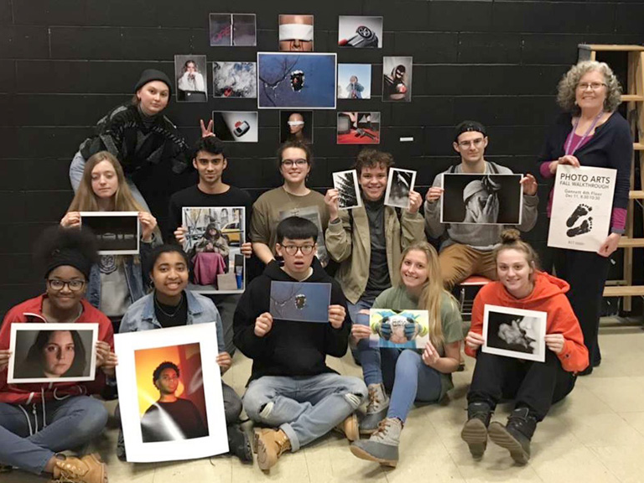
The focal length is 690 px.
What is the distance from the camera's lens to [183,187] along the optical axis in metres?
4.14

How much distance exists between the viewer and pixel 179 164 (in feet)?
12.8

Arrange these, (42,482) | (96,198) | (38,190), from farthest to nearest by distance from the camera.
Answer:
(38,190) > (96,198) > (42,482)

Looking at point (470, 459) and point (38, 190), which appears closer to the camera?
point (470, 459)

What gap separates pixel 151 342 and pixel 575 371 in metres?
1.86

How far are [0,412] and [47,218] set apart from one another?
1.67m

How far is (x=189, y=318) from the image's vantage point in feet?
9.82

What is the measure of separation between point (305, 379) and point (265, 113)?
1.74 metres

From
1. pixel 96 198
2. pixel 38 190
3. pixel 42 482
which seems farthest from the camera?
pixel 38 190

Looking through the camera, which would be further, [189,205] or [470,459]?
[189,205]

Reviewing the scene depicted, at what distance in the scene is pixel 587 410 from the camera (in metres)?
3.30

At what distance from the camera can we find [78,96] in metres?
3.93

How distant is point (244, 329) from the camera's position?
9.91ft

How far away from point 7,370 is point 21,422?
8.4 inches

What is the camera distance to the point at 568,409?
3.31 m

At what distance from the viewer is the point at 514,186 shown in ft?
12.1

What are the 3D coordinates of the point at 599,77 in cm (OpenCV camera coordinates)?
(136, -80, 340)

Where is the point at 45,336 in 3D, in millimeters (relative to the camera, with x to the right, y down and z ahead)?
(-1085, 374, 2694)

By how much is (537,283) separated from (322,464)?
123 cm

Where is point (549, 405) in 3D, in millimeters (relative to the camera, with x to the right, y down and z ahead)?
(973, 701, 2959)

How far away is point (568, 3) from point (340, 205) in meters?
1.92

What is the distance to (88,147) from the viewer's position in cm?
370
